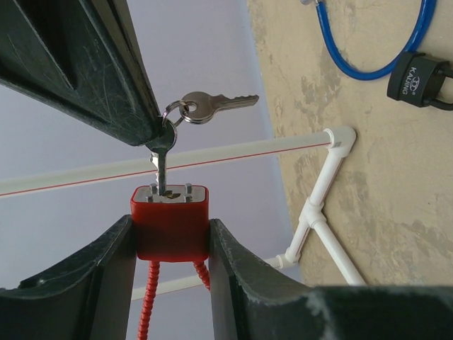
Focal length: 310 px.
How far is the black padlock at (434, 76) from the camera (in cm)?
32.3
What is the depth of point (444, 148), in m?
0.352
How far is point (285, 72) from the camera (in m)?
0.683
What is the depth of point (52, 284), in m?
0.069
